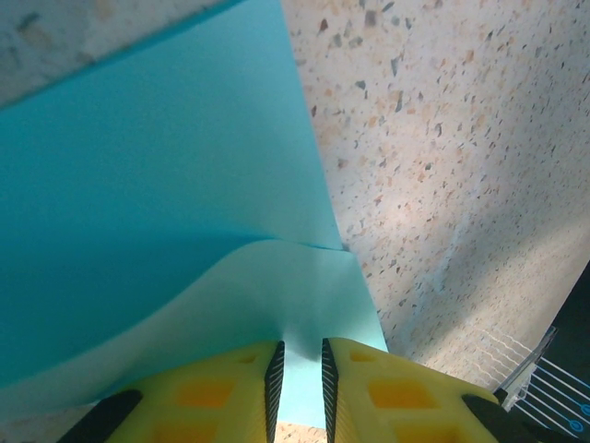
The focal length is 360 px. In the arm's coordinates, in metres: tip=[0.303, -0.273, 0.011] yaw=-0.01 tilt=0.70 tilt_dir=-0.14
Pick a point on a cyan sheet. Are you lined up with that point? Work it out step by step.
Cyan sheet: pixel (171, 157)
Where the gripper would land if it went straight down: (293, 346)
Error right in the image ≈ -0.023 m
Error up in the image ≈ 0.058 m
Image right, in the arm's axes = (cos(yaw), sin(yaw)) = (cos(-0.01), sin(-0.01)) = (1.000, -0.010)
Image up, in the arm's axes = (-sin(yaw), cos(yaw)) = (0.010, 1.000)
Move = error right × image right + error up × image up = -0.023 × (1.000, -0.010) + 0.058 × (0.010, 1.000) = (-0.022, 0.058) m
New position = tip + move = (0.303, -0.273) + (-0.022, 0.058) = (0.281, -0.215) m
Distance to move = √((-0.022)² + 0.058²) = 0.062 m
Lined up (within 0.02 m)? 0.062 ≥ 0.02, so no
